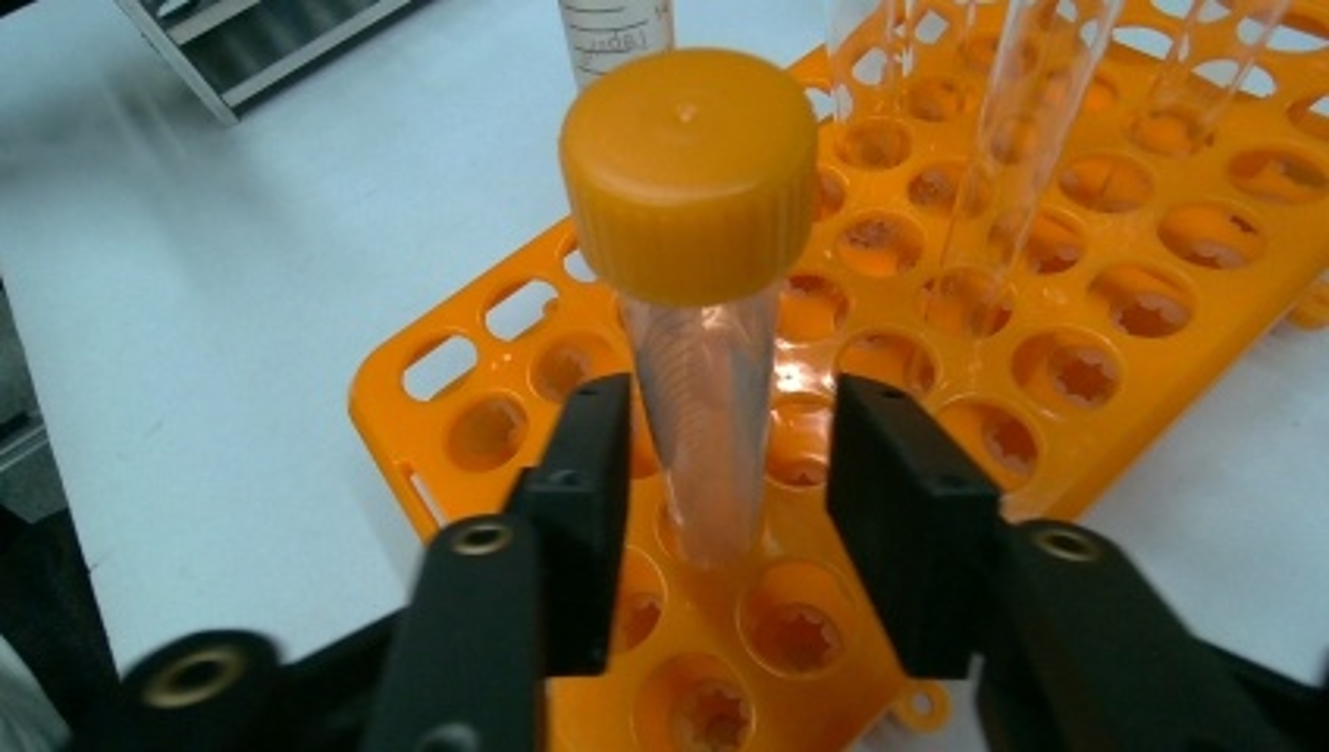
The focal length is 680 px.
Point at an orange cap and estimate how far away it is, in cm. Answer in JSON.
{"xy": [691, 130], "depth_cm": 4.6}
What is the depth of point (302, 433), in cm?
21.0
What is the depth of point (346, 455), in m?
0.203
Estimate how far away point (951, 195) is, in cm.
15.7
